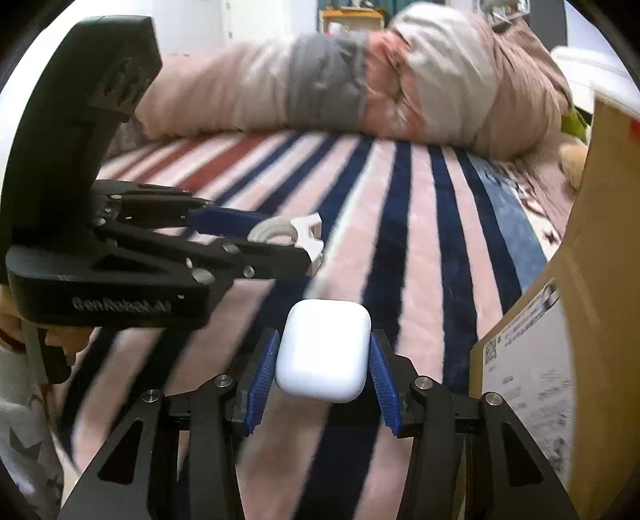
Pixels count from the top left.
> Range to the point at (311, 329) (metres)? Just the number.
0.110
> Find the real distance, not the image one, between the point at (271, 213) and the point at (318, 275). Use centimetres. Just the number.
10.3
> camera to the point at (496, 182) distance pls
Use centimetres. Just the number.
33.8
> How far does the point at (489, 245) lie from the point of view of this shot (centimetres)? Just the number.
22.7
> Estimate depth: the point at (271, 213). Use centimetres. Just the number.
26.1
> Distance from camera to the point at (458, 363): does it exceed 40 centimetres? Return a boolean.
False
